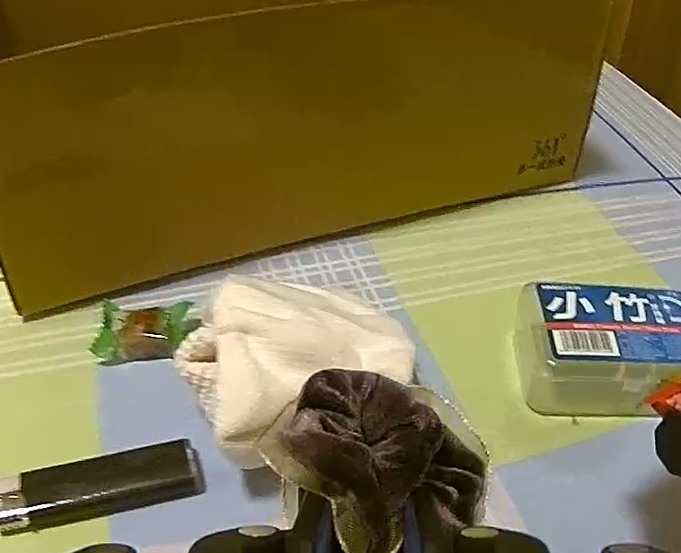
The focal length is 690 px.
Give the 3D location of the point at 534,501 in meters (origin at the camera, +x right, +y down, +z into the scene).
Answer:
(0.073, 0.084, 0.241)

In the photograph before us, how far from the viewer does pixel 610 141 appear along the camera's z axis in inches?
18.60

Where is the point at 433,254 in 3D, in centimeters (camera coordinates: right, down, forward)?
(4.9, -1.2, 36.0)

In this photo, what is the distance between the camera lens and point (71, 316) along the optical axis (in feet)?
1.040

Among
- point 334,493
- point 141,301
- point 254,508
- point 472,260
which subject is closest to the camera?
point 334,493

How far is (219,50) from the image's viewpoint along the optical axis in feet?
0.890

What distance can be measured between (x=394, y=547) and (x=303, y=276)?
21.8 centimetres

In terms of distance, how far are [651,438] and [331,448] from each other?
0.185m

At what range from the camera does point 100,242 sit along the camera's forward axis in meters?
0.305

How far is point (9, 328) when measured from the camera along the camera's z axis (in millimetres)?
308

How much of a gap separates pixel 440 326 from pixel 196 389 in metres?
0.121

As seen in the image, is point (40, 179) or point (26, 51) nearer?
point (40, 179)

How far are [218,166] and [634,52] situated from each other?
0.858m

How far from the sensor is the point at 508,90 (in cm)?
35.1

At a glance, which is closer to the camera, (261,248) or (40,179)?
(40,179)

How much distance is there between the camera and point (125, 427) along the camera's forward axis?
0.265m

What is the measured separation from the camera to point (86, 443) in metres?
0.258

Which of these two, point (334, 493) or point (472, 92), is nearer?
point (334, 493)

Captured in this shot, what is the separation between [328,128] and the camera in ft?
1.047

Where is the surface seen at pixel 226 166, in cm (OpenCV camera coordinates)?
(-5.2, -5.1, 31.0)

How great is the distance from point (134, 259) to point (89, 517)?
5.16 inches

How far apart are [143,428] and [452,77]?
220mm

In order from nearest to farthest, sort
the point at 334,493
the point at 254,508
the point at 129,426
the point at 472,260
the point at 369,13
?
the point at 334,493 < the point at 254,508 < the point at 129,426 < the point at 369,13 < the point at 472,260
